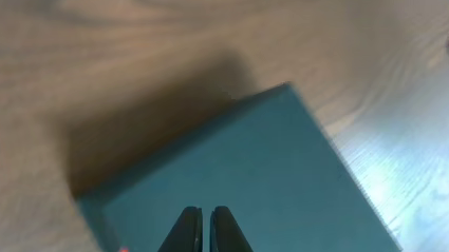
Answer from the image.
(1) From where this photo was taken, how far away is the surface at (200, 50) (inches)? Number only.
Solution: 14.5
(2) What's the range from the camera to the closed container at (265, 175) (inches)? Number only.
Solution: 10.9
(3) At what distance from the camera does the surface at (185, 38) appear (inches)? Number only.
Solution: 14.2
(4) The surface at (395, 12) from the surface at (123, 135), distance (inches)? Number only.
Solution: 21.9
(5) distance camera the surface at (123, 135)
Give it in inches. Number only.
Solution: 12.2
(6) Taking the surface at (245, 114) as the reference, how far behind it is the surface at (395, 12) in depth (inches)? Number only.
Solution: 13.4
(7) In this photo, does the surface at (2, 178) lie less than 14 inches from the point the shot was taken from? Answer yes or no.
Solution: Yes.
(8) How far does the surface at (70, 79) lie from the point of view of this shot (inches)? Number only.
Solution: 11.3
